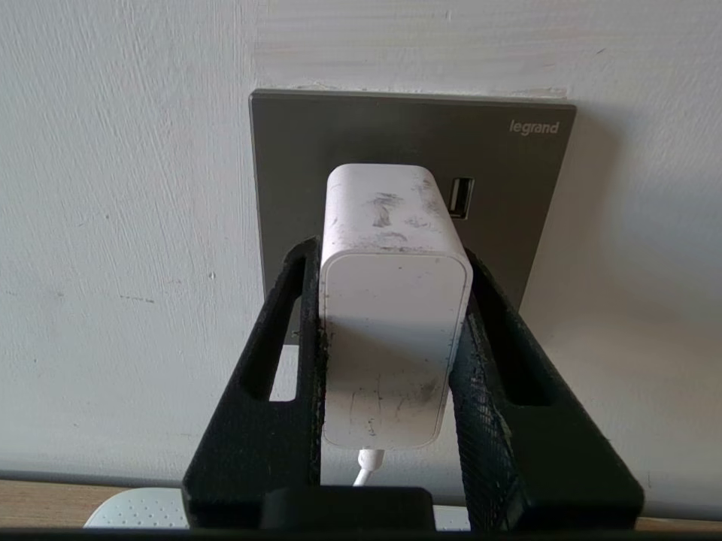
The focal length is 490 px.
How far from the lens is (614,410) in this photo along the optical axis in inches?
8.55

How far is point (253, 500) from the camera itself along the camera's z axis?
6.3cm

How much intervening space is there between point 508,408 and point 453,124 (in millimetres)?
89

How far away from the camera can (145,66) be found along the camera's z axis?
0.459 feet

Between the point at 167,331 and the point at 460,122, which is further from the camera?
the point at 167,331

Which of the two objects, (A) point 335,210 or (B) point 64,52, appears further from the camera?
(B) point 64,52

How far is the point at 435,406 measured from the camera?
0.373 feet

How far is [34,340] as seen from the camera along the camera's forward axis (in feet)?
0.630

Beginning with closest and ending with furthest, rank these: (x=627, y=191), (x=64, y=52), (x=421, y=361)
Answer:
(x=421, y=361) → (x=64, y=52) → (x=627, y=191)

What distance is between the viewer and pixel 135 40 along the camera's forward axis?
0.136 meters

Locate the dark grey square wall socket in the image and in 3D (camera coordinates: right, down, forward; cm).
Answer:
(308, 150), at (-1.6, -3.4, 14.2)

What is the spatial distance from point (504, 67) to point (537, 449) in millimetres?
111

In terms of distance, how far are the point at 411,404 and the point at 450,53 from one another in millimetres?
97

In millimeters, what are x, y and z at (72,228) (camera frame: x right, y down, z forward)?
(-100, -15, 166)

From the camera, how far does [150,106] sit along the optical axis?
0.477 ft

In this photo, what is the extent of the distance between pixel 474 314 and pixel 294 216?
7.1 cm

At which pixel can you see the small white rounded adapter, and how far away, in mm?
(392,301), 98 mm

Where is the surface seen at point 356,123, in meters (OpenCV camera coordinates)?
(-0.002, -0.041, 0.140)

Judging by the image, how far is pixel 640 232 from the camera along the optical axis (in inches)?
6.79
